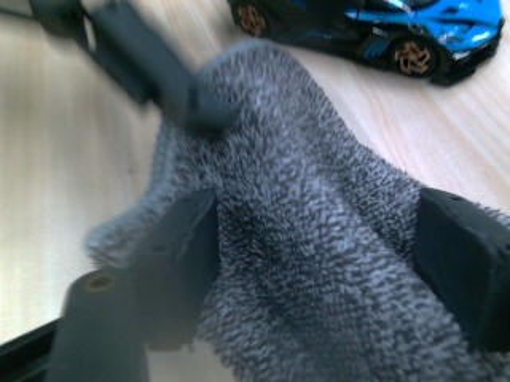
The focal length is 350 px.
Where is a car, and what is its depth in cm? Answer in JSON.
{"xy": [429, 38], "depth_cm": 15.0}
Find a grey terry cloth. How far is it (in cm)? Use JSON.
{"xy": [322, 312], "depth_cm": 7.9}
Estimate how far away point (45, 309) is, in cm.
13.3
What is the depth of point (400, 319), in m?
0.072
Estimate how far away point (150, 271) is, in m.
0.064
